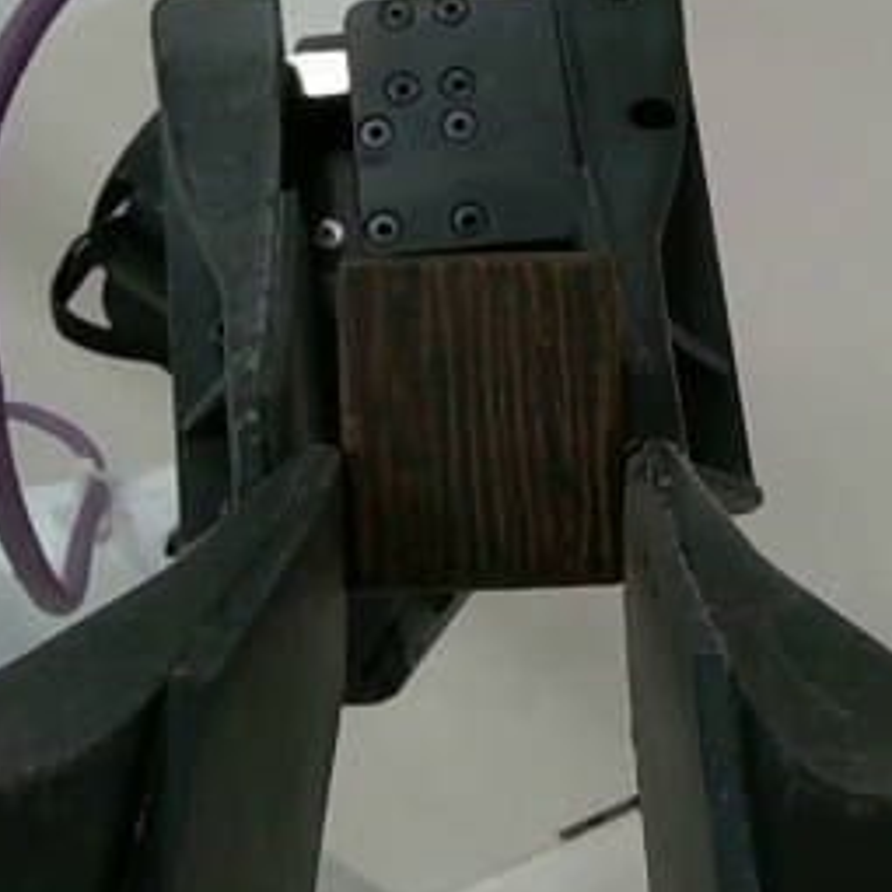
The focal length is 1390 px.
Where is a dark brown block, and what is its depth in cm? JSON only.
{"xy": [480, 362], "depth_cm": 14.9}
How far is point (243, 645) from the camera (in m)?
0.10
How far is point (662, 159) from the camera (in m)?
0.23
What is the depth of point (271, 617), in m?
0.10
